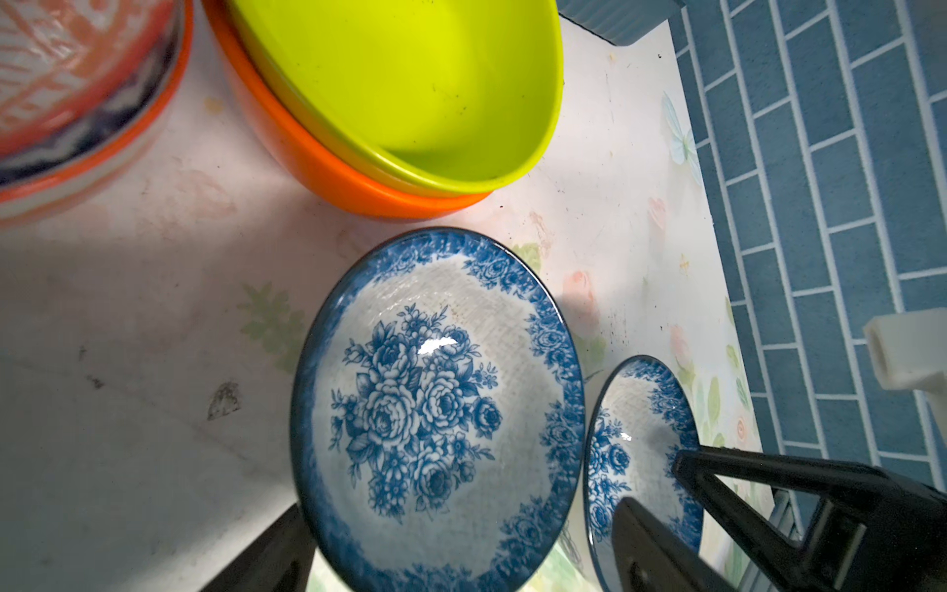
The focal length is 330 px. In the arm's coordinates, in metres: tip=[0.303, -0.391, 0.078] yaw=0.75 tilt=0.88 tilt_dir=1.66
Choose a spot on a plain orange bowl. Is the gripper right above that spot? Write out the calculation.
Plain orange bowl: pixel (327, 159)
Going straight down, the gripper lands at: (406, 477)
Gap right in the picture ≈ -0.041 m
Gap up in the picture ≈ 0.091 m
Picture right, in the arm's axes = (cos(yaw), sin(yaw)) = (cos(0.75), sin(0.75)) = (0.732, 0.682)
Picture up, in the arm's axes = (-sin(yaw), cos(yaw)) = (-0.682, 0.732)
Move = gap right × picture right + gap up × picture up = -0.041 × (0.732, 0.682) + 0.091 × (-0.682, 0.732) = (-0.092, 0.039) m
Target = tip + move = (0.303, -0.391) + (-0.092, 0.039) = (0.211, -0.352) m
Distance to move = √((-0.092)² + 0.039²) = 0.100 m
Lined up (within 0.02 m)? 0.100 ≥ 0.02, so no
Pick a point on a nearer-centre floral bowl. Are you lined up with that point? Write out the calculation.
Nearer-centre floral bowl: pixel (436, 405)
Going straight down, the gripper lands at: (406, 477)
Gap right in the picture ≈ 0.015 m
Gap up in the picture ≈ 0.024 m
Picture right, in the arm's axes = (cos(yaw), sin(yaw)) = (cos(0.75), sin(0.75)) = (0.732, 0.682)
Picture up, in the arm's axes = (-sin(yaw), cos(yaw)) = (-0.682, 0.732)
Move = gap right × picture right + gap up × picture up = 0.015 × (0.732, 0.682) + 0.024 × (-0.682, 0.732) = (-0.005, 0.028) m
Target = tip + move = (0.303, -0.391) + (-0.005, 0.028) = (0.298, -0.363) m
Distance to move = √((-0.005)² + 0.028²) = 0.028 m
Lined up (within 0.02 m)? 0.028 ≥ 0.02, so no
